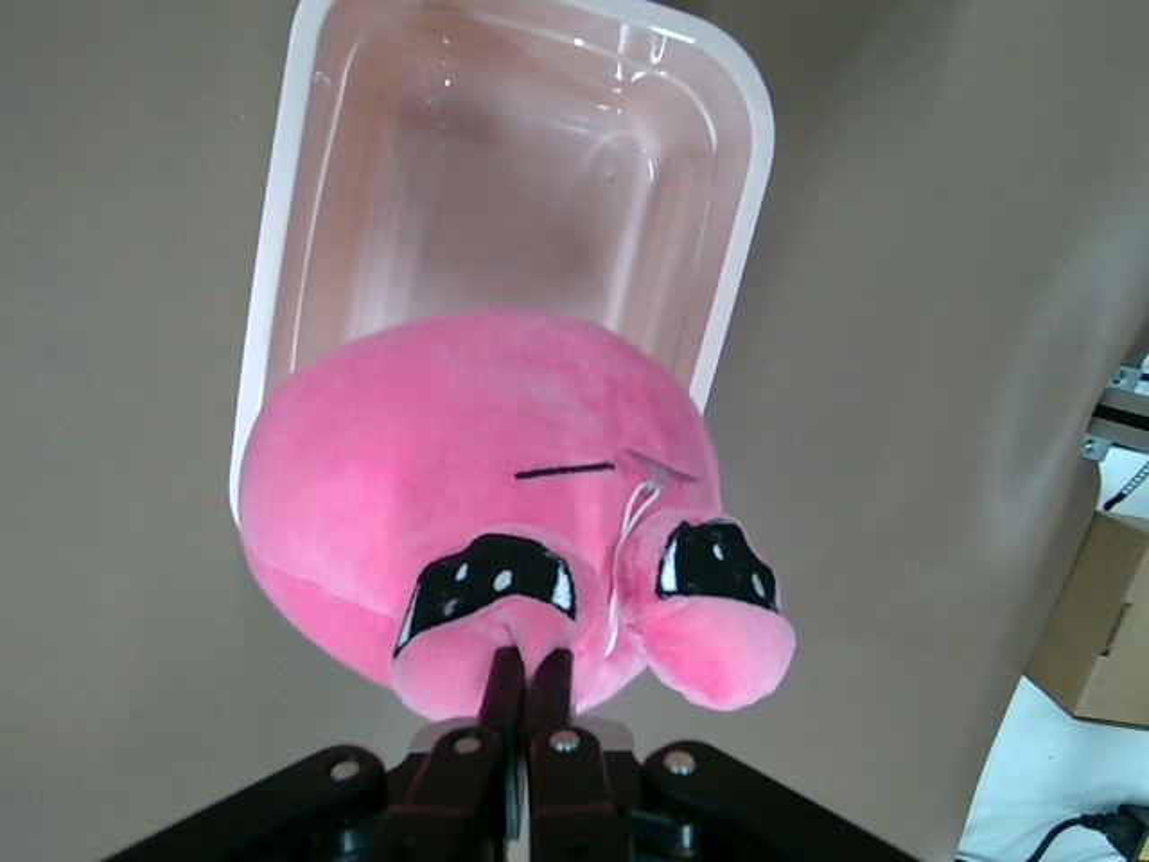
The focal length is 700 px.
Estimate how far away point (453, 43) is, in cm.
41.5
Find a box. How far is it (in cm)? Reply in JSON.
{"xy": [1090, 656], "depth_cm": 57.3}
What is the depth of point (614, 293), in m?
0.496
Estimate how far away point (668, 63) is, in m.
0.359
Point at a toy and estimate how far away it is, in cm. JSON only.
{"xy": [476, 483], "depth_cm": 21.2}
